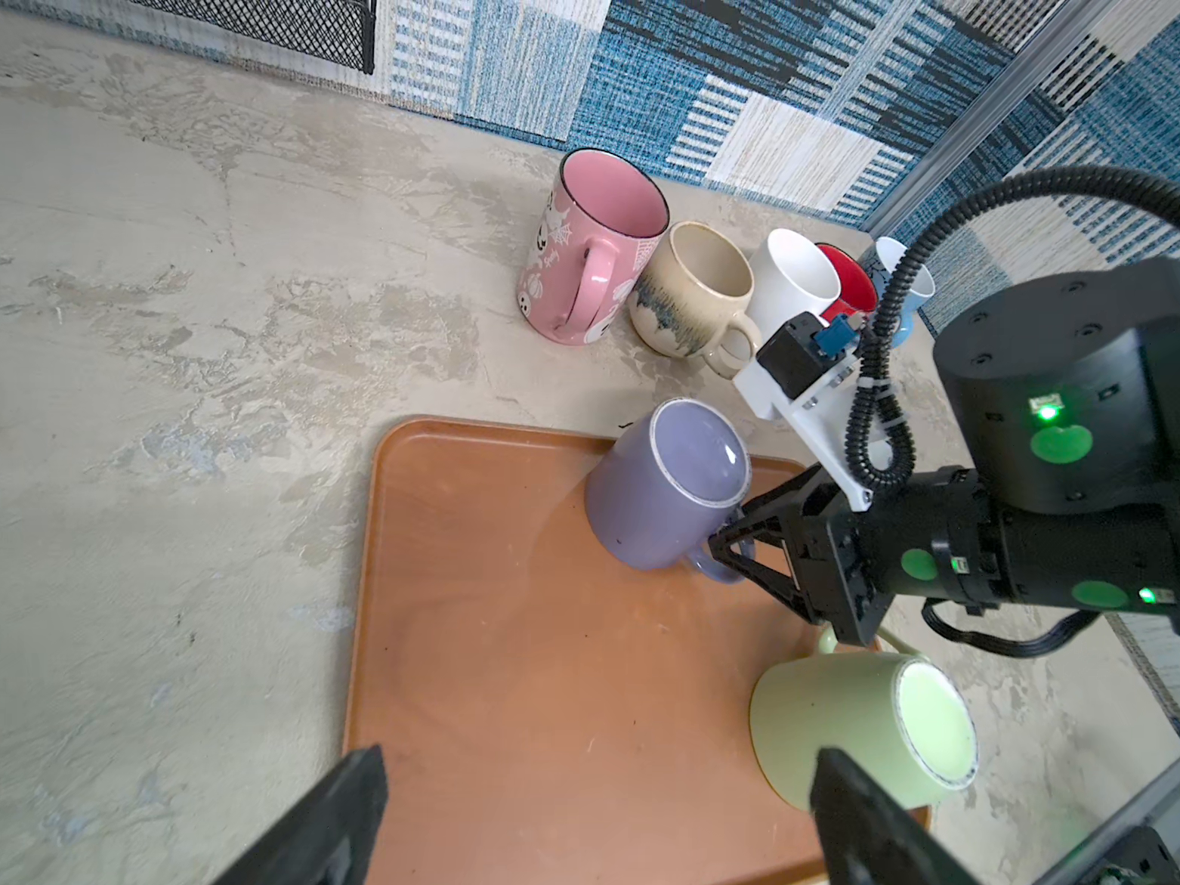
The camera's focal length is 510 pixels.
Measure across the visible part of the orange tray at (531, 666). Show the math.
True size ≈ 28.1 cm
Edges: (351, 662), (779, 662)
Apparent size = 779 - 351 = 428 px
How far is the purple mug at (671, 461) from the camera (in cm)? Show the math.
True size ≈ 10.9 cm
Edges: (657, 568), (680, 398)
Apparent size = √((680 - 657)² + (568 - 398)²) = 172 px
Distance = focal length · true size / apparent size = 510 · 10.9 / 172 = 32.3 cm
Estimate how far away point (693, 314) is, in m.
0.414
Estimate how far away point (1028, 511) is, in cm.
18.8
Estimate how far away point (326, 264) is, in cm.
37.9
